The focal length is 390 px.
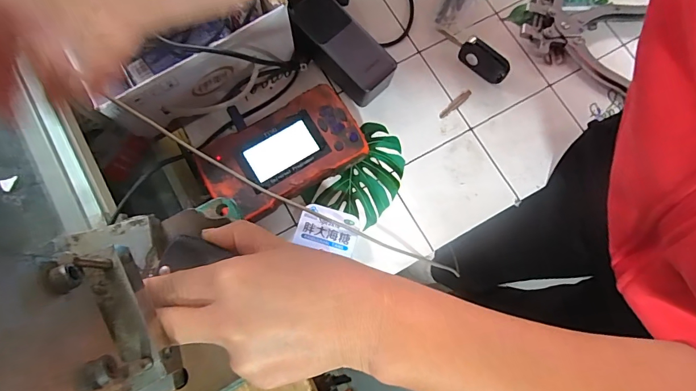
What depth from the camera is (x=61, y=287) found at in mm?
145

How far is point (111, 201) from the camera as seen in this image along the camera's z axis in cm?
30.7

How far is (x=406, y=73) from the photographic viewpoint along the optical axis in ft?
1.608

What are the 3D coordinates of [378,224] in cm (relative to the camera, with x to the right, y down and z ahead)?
(3.5, 3.3, 44.8)

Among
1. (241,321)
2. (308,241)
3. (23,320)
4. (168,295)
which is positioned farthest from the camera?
(308,241)

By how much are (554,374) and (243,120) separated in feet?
1.307

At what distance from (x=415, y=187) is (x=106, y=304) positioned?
0.340 meters

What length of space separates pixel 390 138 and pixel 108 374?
1.251 ft

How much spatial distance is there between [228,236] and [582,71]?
481 millimetres

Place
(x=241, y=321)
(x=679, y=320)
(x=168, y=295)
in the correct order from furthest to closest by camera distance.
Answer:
(x=679, y=320) → (x=168, y=295) → (x=241, y=321)

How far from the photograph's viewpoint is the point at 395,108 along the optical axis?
0.479 meters

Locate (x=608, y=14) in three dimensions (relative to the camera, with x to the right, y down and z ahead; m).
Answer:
(0.324, -0.225, 0.491)

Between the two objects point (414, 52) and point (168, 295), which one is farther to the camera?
point (414, 52)

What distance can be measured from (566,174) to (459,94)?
15.5 centimetres

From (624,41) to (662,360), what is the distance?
48.1 centimetres

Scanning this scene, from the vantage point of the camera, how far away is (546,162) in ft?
1.530

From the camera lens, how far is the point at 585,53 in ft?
1.587

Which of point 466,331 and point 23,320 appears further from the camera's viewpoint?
point 466,331

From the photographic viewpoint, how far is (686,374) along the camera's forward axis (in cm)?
16.6

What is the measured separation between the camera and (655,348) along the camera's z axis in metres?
0.183

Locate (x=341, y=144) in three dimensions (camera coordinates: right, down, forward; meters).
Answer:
(-0.007, -0.056, 0.431)

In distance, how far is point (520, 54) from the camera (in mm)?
489

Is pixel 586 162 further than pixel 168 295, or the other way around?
pixel 586 162
